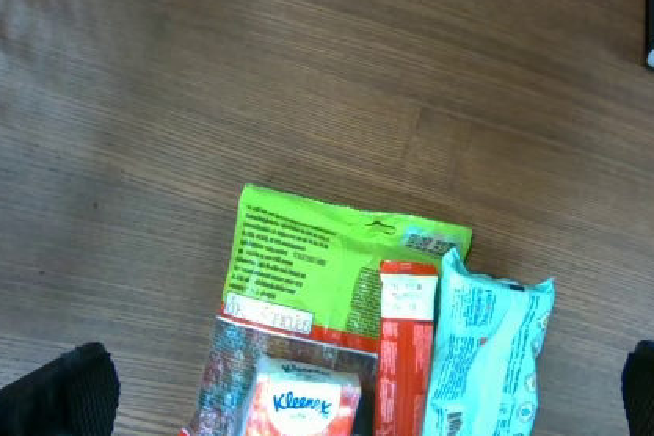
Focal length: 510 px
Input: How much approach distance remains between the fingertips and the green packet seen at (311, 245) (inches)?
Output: 6.8 in.
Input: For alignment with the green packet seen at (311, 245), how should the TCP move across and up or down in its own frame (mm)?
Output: Left 34 mm, down 81 mm.
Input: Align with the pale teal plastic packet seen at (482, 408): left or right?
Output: Right.
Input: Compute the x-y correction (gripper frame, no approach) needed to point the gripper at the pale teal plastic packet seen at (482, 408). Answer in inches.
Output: Right 2.5 in, down 6.7 in.
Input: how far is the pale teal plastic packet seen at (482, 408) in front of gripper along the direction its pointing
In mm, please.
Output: 137 mm.
